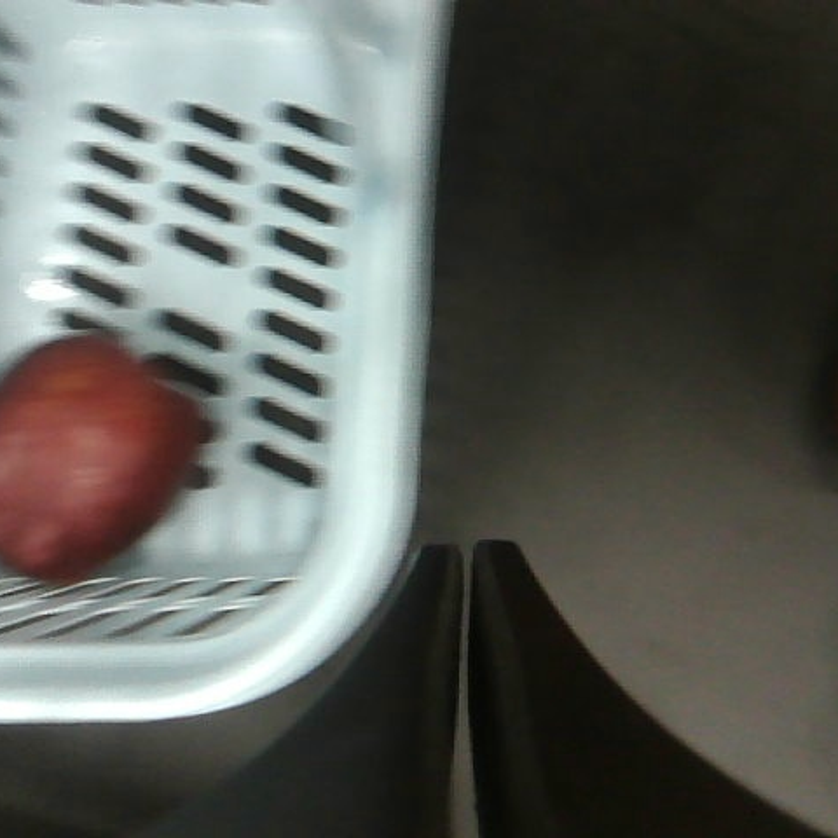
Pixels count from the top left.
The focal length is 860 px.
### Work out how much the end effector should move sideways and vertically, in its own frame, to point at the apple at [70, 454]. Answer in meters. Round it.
The alignment correction needed for the apple at [70, 454] in the gripper's frame is 0.13 meters left and 0.05 meters down.

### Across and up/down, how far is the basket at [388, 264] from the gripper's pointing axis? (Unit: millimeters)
It's 21 millimeters left and 23 millimeters up in the gripper's frame.

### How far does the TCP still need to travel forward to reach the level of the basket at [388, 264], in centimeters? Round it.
Approx. 12 centimeters.

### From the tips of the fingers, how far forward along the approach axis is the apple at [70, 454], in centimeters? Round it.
Roughly 16 centimeters.

